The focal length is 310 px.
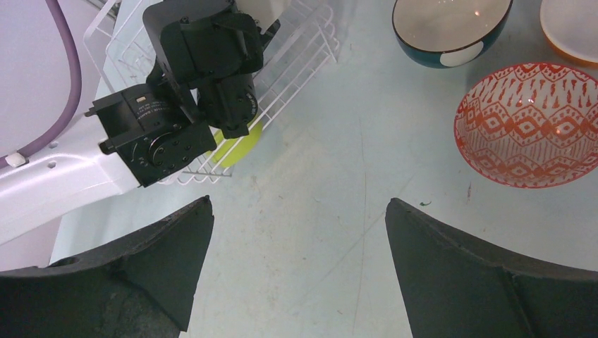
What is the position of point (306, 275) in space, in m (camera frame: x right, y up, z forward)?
(0.006, -0.134, 0.383)

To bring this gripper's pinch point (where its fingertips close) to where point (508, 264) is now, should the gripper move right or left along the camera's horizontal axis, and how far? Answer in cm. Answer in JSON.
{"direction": "right", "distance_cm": 5.0}

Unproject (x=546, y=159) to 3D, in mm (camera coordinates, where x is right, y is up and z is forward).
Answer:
(231, 9, 284)

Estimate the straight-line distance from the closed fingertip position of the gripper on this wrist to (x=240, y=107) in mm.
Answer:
159

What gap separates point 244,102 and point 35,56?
0.695m

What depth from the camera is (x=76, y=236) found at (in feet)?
2.051

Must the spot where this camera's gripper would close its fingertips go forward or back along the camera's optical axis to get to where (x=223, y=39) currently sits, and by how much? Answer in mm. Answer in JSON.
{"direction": "forward", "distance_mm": 80}

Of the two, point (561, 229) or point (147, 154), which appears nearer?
point (147, 154)

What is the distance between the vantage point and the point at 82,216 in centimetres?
63.1

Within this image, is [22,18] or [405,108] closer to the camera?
[405,108]

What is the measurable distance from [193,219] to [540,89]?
329 mm

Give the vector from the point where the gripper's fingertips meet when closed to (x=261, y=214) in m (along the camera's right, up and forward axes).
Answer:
(-0.056, -0.048, 0.284)

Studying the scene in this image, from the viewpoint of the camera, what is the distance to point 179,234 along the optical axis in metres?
0.107

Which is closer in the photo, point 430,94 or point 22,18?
point 430,94

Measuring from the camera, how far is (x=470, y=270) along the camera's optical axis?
75 millimetres

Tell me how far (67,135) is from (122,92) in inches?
2.15

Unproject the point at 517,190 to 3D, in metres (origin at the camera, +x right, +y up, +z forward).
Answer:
(0.218, -0.021, 0.303)

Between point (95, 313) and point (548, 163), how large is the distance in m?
0.350

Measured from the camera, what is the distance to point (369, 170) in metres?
0.377

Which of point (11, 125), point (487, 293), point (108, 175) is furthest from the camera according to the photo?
point (11, 125)

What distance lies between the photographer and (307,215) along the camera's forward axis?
0.401 m

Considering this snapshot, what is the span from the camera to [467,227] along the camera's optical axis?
1.037 feet

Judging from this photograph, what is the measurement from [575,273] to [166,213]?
54.3cm

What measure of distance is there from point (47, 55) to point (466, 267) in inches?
36.31

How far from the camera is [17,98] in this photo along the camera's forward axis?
25.55 inches

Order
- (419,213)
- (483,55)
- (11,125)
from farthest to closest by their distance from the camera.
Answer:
1. (11,125)
2. (483,55)
3. (419,213)

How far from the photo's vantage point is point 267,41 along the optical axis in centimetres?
37.2
